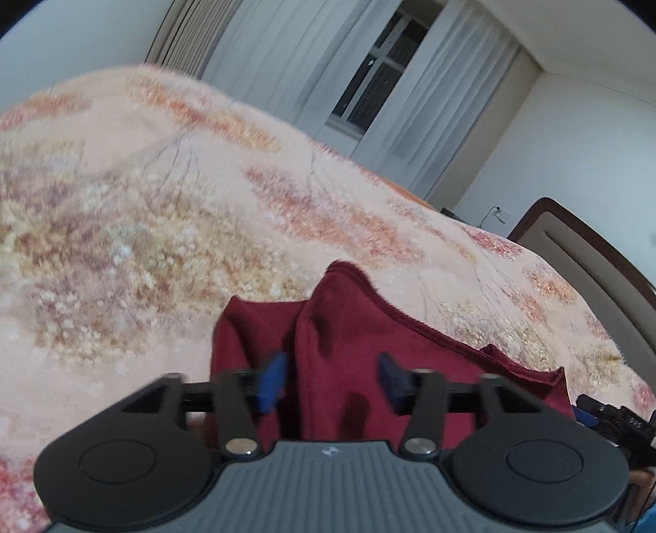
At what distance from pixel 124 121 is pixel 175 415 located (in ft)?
1.239

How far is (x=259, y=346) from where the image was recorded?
16.0cm

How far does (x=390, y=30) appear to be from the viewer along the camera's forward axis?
2.439 m

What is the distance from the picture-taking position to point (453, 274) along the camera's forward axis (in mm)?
515

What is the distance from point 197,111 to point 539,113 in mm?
3125

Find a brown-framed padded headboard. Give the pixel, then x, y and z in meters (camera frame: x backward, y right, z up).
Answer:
(581,254), at (-1.456, 1.602, 0.189)

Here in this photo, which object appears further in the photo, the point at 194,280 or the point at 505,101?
the point at 505,101

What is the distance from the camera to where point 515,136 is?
236.2cm

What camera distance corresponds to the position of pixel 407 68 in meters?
2.132

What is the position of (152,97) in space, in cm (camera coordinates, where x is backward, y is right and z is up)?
(-34.3, -27.6, 28.7)

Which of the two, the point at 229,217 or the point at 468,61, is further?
the point at 468,61

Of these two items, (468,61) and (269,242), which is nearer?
(269,242)

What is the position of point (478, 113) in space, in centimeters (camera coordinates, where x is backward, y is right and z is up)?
(-240.8, 144.4, 168.3)

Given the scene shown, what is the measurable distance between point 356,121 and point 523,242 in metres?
2.200

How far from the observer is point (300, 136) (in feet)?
1.981

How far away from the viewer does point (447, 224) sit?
83.1 centimetres

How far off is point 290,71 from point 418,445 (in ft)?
8.773

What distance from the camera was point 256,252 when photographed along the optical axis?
266mm
